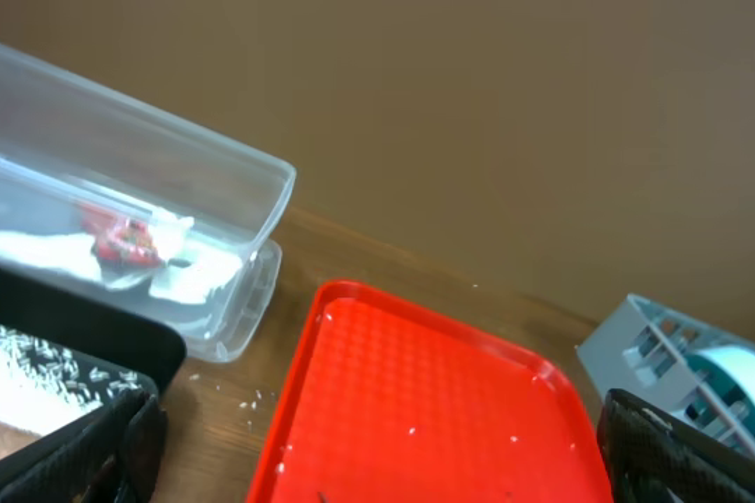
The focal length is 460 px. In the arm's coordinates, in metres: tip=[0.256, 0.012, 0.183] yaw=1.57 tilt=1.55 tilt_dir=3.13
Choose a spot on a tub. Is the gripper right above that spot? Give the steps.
Tub: at (214, 182)
Going straight down, the gripper lands: below the picture
Error right in the picture ≈ -0.126 m
Error up in the picture ≈ 0.365 m
Picture right, in the arm's axes = (cos(yaw), sin(yaw)) = (cos(1.57), sin(1.57)) = (0.001, 1.000)
Picture up, in the arm's axes = (-sin(yaw), cos(yaw)) = (-1.000, 0.001)
Move = error right × picture right + error up × picture up = -0.126 × (0.001, 1.000) + 0.365 × (-1.000, 0.001) = (-0.365, -0.126) m
New position = tip + move = (0.256, 0.012) + (-0.365, -0.126) = (-0.109, -0.114) m
Distance to move = √((-0.365)² + (-0.126)²) = 0.386 m
Lined up (within 0.02 m)? 0.386 ≥ 0.02, so no
